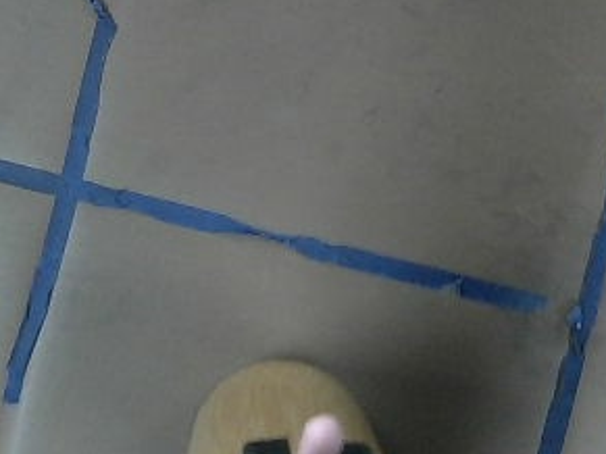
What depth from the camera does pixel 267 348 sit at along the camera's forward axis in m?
0.44

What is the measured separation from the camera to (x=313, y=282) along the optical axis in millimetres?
437

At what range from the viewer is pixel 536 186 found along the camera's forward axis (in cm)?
43.7

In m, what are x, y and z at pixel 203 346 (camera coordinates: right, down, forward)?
(-0.045, 0.054, 0.437)

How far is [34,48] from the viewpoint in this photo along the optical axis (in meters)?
0.42

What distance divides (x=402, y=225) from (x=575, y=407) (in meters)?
0.11

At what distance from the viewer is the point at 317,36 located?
1.402ft

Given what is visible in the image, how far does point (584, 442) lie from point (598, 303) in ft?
0.21

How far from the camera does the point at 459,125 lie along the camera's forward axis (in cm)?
43.3

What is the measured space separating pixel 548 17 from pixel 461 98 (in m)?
0.05

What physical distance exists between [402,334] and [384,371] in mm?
19

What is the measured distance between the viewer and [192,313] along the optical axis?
0.44 m

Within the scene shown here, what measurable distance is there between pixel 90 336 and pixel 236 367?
67 millimetres

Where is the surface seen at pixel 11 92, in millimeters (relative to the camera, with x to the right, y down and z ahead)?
(-132, -60, 425)

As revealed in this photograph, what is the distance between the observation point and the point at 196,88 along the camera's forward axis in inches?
16.83

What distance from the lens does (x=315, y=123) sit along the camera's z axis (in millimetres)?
431

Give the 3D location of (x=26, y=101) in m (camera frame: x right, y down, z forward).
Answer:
(-0.125, -0.057, 0.425)

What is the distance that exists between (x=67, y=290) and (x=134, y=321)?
1.31 inches
